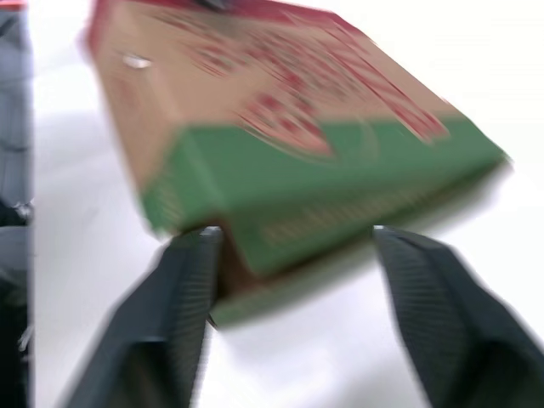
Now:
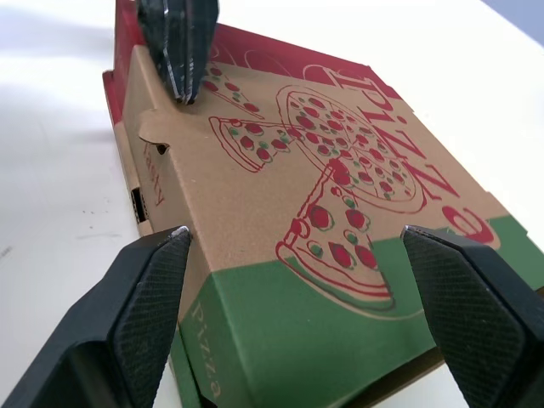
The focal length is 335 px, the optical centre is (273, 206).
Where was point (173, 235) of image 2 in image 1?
on the gripper
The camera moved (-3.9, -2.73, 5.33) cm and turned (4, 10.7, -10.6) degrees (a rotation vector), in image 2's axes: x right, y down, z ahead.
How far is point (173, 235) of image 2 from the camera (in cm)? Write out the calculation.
Match in image 1: it moves with the camera, so can't triangulate
Depth by eye: about 8.6 cm
